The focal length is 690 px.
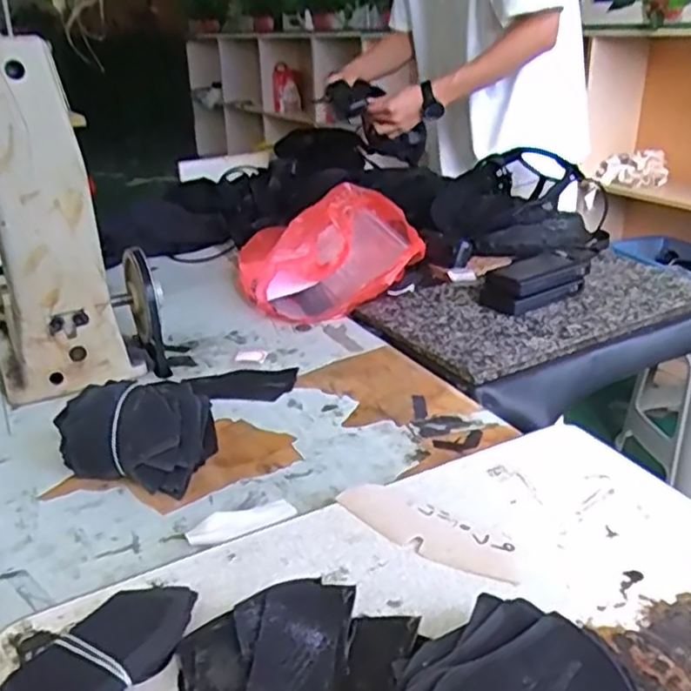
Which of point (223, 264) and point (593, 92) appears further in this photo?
point (593, 92)

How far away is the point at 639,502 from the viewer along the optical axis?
0.592 meters

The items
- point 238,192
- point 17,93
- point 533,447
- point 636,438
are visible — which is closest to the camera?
point 533,447

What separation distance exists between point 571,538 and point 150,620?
0.329 m

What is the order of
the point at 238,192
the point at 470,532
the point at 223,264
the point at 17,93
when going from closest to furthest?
the point at 470,532, the point at 17,93, the point at 223,264, the point at 238,192

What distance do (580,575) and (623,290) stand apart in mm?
629

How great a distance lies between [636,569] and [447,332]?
18.31 inches

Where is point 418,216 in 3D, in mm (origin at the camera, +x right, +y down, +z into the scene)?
(129, -229, 1231)

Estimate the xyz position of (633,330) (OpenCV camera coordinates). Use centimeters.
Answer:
(39.4, -2.1, 94.9)

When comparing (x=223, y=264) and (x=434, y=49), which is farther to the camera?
(x=434, y=49)

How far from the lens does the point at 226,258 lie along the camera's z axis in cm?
130.8

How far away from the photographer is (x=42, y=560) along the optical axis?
584 millimetres

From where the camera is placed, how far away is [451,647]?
0.430m

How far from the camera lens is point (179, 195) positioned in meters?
1.498

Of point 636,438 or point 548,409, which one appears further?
point 636,438

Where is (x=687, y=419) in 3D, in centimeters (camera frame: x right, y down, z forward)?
(82.1, 17.7, 167.0)

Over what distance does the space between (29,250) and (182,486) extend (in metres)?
0.353

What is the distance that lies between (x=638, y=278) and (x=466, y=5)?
0.712 m

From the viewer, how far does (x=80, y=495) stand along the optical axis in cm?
67.2

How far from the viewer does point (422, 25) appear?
5.568 feet

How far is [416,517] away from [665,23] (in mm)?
2140

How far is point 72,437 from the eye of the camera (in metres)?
0.674

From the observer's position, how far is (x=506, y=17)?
51.50 inches
